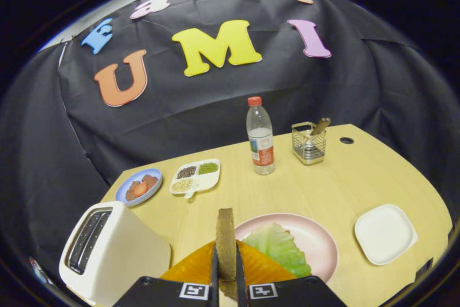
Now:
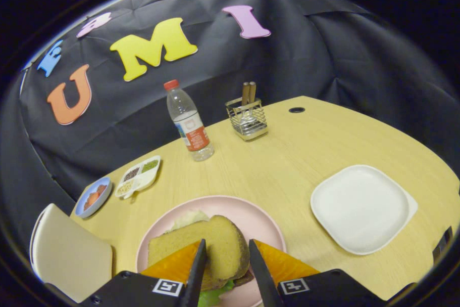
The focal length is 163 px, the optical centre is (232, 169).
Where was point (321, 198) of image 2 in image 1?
[361, 225]
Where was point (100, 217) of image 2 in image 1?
[150, 209]
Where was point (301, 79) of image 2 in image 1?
[350, 104]
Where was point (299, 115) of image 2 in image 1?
[348, 146]
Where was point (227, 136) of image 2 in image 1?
[287, 156]
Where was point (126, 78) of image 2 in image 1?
[187, 72]
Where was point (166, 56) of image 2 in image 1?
[231, 59]
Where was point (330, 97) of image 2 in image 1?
[372, 126]
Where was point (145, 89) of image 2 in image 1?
[205, 88]
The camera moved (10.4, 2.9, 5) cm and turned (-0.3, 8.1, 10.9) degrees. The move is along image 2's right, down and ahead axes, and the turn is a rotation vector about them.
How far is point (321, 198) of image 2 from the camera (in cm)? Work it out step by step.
In image 1: (361, 225)
Lens distortion: too large to triangulate
Depth by eye ≈ 20.2 cm
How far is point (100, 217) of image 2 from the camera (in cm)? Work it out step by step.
In image 1: (150, 209)
Lens distortion: too large to triangulate
Depth by eye ≈ 32.1 cm
